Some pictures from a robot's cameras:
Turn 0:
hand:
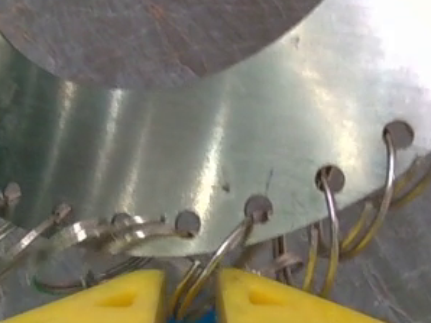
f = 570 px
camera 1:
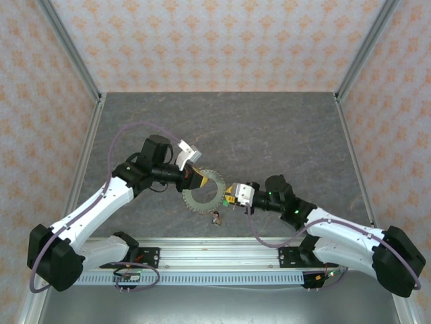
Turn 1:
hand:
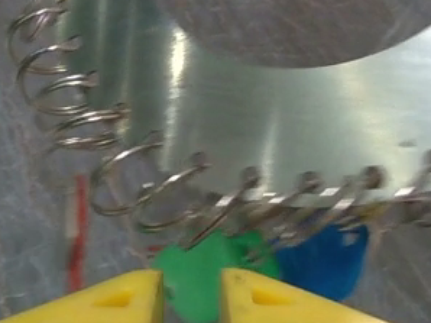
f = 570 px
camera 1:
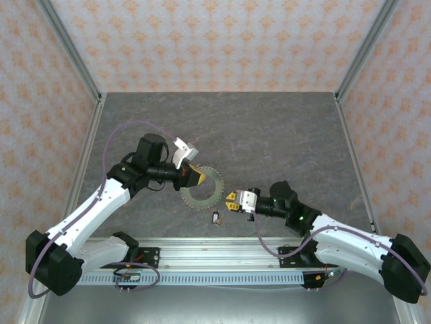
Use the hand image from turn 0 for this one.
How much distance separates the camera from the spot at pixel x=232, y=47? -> 36.2 cm
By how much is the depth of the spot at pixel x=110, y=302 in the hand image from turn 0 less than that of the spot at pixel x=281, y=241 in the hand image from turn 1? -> 3.4 cm
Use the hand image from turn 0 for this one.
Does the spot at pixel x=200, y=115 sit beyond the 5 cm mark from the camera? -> yep
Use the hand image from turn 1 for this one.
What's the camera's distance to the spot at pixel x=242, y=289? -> 8.5 cm
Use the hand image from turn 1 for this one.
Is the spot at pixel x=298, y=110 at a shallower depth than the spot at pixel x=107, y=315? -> nope
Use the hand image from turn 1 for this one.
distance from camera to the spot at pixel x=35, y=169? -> 27.8 cm
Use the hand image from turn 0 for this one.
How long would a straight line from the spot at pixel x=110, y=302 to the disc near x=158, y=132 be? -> 2.7 cm
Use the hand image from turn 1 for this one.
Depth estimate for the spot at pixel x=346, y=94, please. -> 10.7 cm
